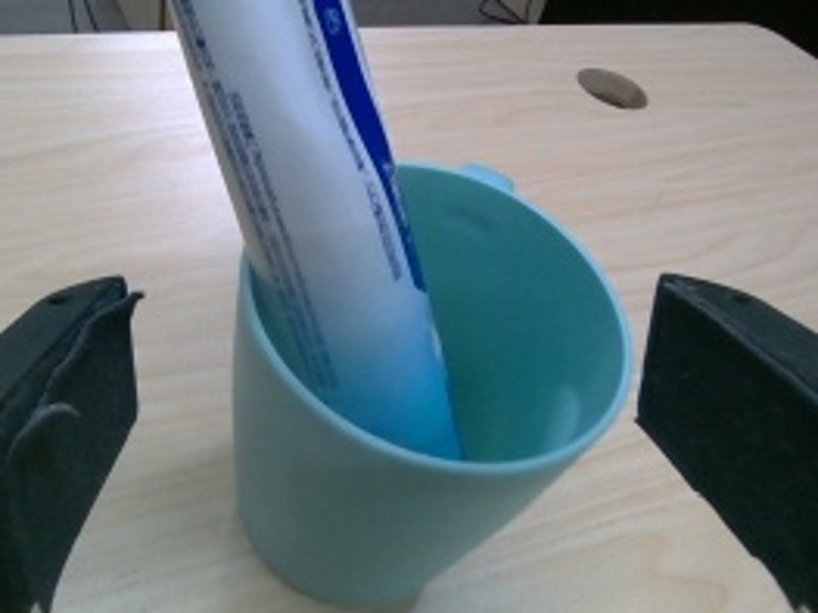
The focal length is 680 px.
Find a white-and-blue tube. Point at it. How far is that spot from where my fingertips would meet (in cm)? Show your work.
Where the fingertips would meet: pixel (381, 315), depth ≈ 11.4 cm
White-and-blue tube: pixel (312, 163), depth ≈ 11.7 cm
Forward = object depth - fingertip depth = 11.7 - 11.4 = 0.3 cm
Right of the fingertips ≈ -1.2 cm
Down from the fingertips ≈ -2.6 cm
Straight-line distance = √(forward² + right² + down²) = √(0.3² + (-1.2)² + (-2.6)²) = 2.9 cm
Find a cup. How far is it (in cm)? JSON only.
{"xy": [356, 518], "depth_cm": 14.2}
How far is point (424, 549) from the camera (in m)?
0.150
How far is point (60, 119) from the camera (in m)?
0.327
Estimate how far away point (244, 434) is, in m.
0.160
